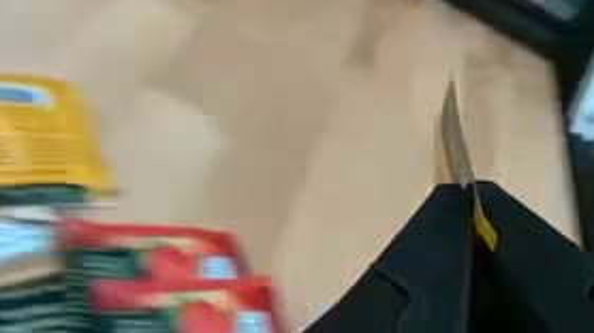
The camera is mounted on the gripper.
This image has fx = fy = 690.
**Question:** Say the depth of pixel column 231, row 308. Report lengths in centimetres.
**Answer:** 28.5

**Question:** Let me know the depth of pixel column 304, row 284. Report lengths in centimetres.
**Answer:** 32.5

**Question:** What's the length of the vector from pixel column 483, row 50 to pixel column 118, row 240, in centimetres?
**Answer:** 40.5

